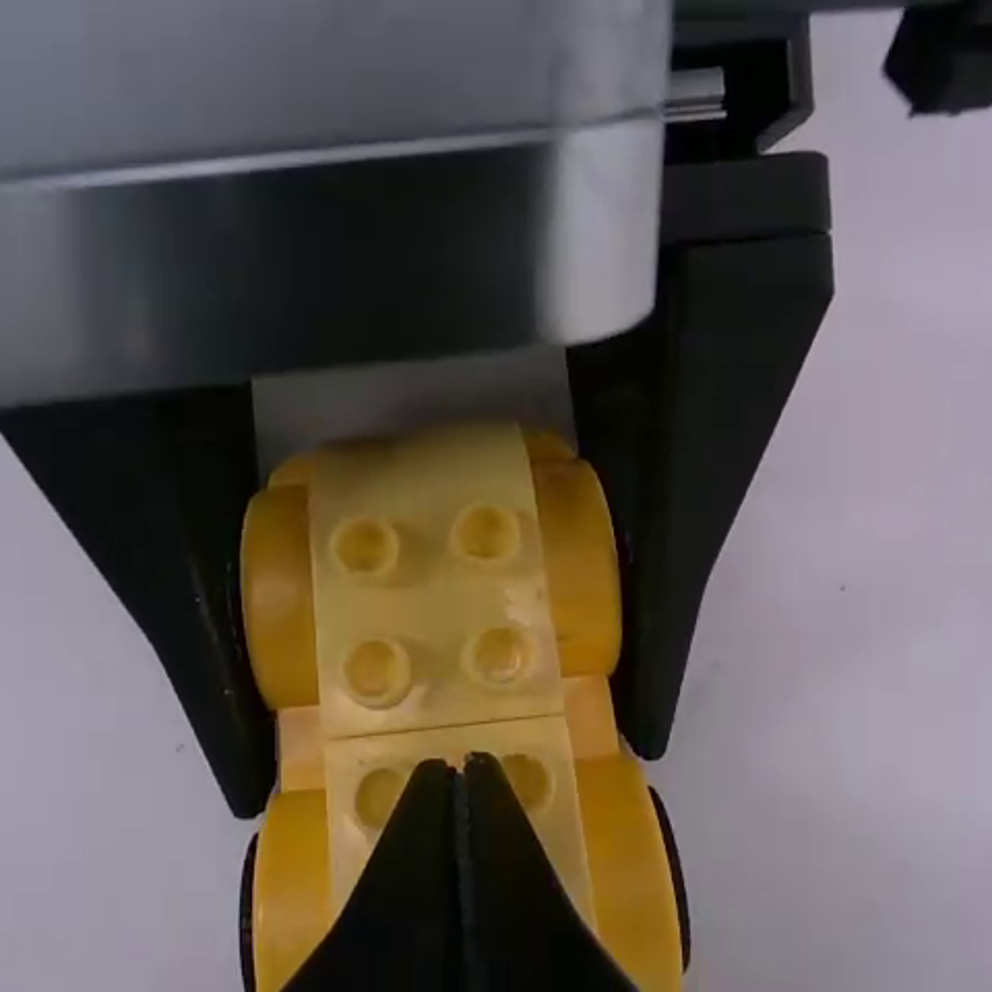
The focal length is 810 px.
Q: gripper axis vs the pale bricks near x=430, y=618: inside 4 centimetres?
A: Yep.
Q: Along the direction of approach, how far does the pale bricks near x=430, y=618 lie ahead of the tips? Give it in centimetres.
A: 1.6 centimetres.
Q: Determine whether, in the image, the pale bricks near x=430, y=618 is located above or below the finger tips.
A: Above.
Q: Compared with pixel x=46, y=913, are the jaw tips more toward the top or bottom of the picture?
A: Top.
